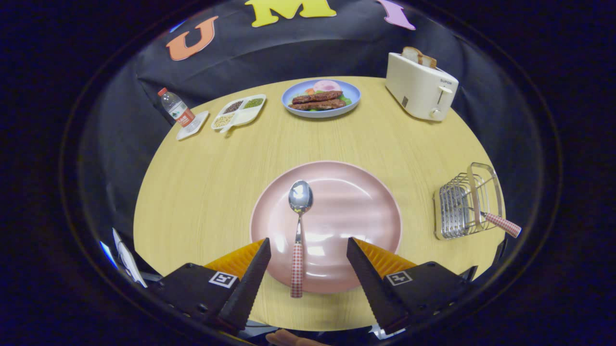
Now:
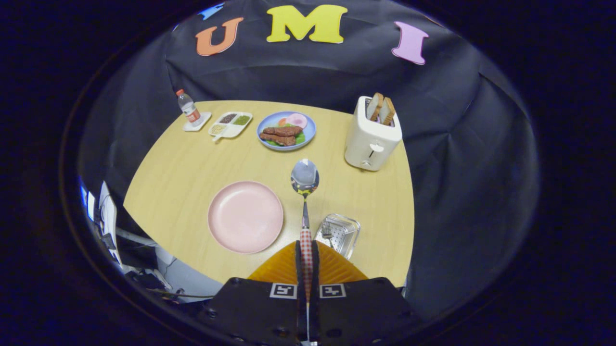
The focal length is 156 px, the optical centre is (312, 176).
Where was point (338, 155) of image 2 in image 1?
[397, 111]
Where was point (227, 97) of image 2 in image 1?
[221, 94]
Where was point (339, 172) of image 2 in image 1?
[411, 128]
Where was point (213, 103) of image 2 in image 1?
[206, 104]
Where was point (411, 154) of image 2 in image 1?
hidden
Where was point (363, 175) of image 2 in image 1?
[434, 128]
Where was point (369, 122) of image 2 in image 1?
[424, 67]
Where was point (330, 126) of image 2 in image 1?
[366, 88]
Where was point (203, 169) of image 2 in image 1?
[218, 173]
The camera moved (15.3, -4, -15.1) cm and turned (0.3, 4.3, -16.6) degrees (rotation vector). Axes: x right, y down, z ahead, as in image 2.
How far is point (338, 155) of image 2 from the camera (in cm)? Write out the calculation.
In image 1: (397, 111)
Lens distortion: too large to triangulate
Depth by eye ≈ 48.6 cm
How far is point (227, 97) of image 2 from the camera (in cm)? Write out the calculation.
In image 1: (221, 94)
Lens distortion: too large to triangulate
Depth by eye ≈ 68.4 cm
